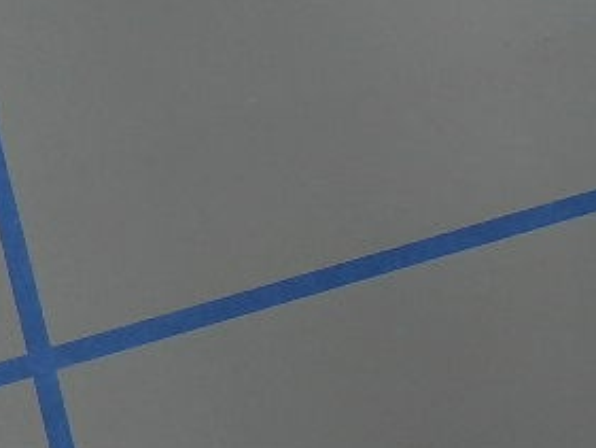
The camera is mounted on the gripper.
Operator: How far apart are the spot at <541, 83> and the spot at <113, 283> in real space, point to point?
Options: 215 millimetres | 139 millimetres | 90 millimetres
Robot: 215 millimetres
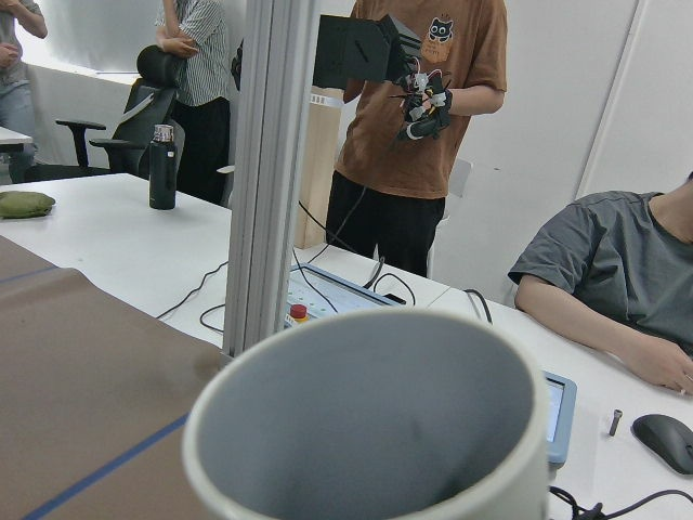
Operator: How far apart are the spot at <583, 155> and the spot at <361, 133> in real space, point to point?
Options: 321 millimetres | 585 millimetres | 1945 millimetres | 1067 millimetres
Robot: 1067 millimetres
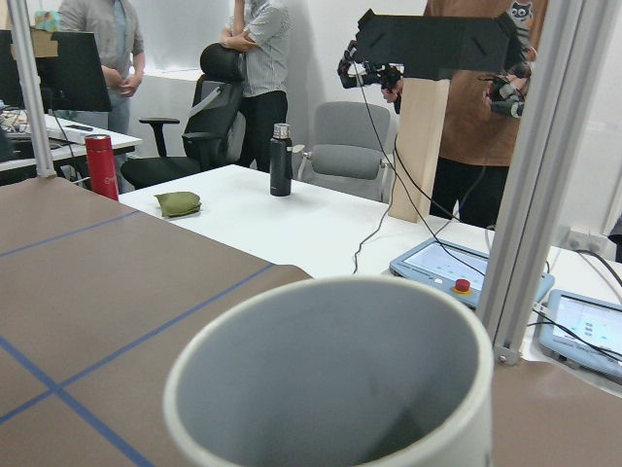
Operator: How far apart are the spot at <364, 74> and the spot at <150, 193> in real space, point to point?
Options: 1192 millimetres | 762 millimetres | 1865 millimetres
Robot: 762 millimetres
